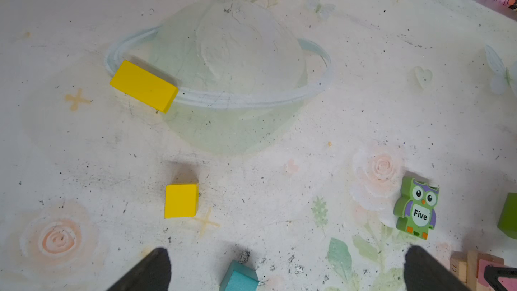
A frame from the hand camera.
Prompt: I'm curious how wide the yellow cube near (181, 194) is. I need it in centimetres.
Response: 3.1 centimetres.

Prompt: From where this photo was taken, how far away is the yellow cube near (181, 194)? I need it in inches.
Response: 9.8 inches.

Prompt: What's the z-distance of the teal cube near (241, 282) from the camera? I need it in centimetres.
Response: 25.0 centimetres.

